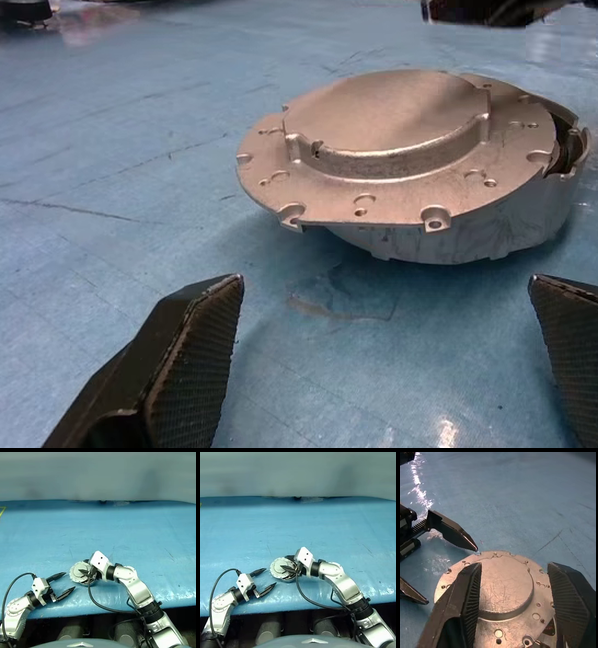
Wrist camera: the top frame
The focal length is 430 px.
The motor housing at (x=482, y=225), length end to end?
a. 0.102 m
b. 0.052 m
a

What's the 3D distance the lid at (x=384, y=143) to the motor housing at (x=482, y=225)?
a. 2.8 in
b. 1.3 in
b

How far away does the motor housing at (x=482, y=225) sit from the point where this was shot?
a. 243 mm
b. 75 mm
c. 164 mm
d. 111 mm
d

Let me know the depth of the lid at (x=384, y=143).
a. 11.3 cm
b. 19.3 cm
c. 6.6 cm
a

